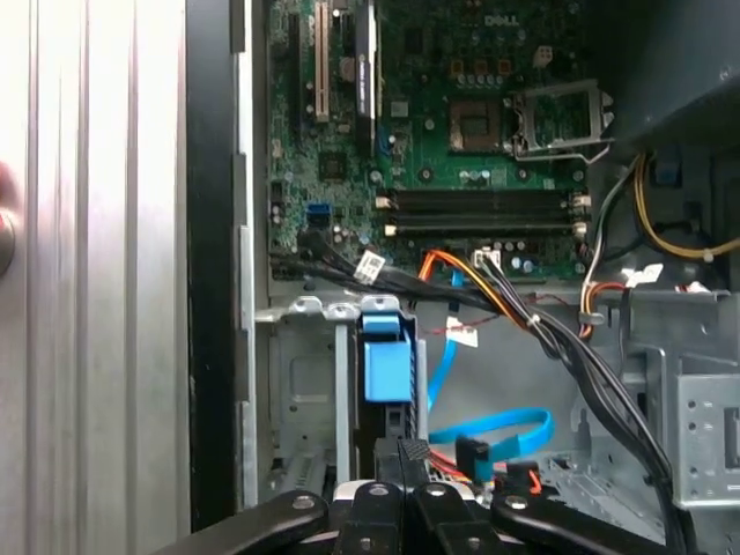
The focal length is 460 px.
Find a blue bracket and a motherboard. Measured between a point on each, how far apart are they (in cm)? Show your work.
Blue bracket: pixel (389, 353), depth ~ 20.9 cm
Motherboard: pixel (437, 124), depth ~ 35.3 cm
Offset in the image plane ~ 16.0 cm
Depth offset = 35.3 - 20.9 = 14.4 cm
Straight-line distance = sqrt(offset in the image plane**2 + depth offset**2) = sqrt(16.0**2 + 14.4**2) = 21.5 cm
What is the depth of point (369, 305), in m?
0.208
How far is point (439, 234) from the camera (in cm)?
33.9
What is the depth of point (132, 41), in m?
0.371
